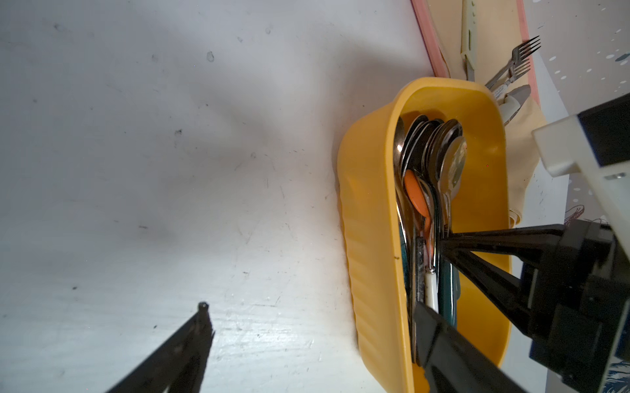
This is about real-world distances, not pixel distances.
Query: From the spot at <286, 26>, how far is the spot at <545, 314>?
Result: Around 9.5 inches, point to point.
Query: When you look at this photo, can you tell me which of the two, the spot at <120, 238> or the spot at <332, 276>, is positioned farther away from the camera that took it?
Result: The spot at <332, 276> lies farther out.
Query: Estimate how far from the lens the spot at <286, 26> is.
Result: Close to 6.3 inches.
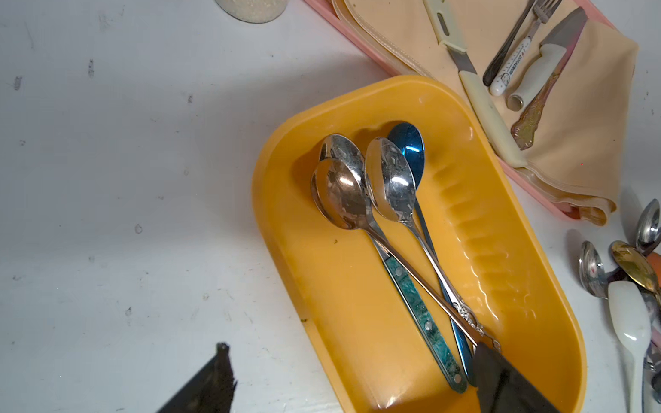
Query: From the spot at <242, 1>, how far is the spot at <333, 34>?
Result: Around 3.1 inches, point to point.
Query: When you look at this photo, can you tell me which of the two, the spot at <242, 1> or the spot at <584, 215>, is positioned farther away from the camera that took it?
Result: The spot at <584, 215> lies farther out.
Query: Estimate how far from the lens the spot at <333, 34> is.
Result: Close to 10.1 inches.
